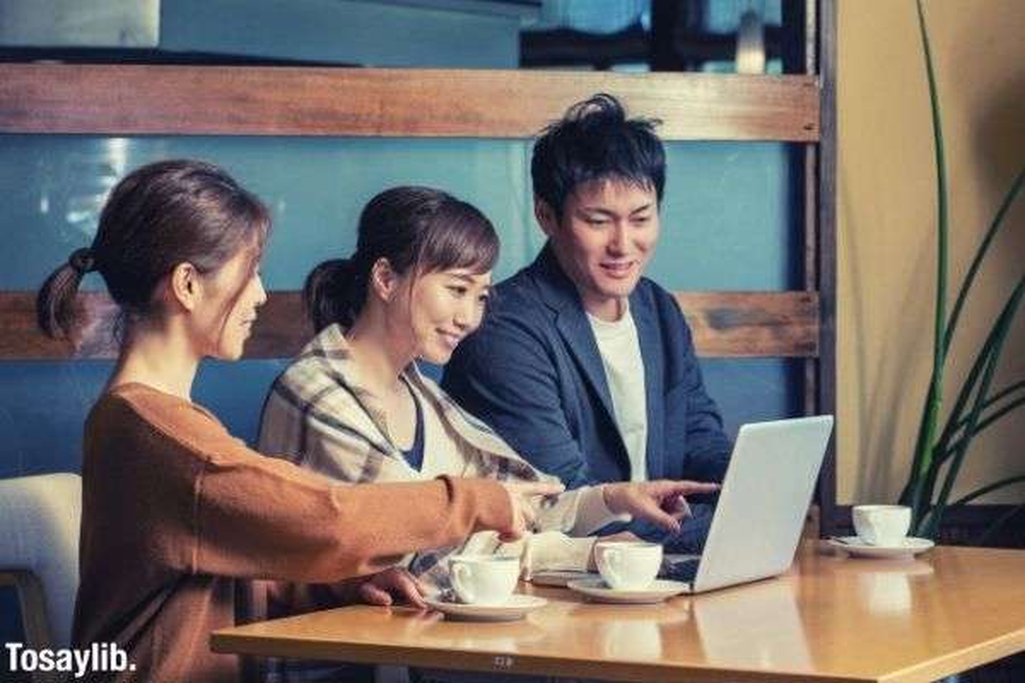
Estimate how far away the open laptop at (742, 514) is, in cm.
334.0
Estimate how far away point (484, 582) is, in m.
2.988
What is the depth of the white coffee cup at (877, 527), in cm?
381.3
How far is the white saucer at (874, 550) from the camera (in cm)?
378.7
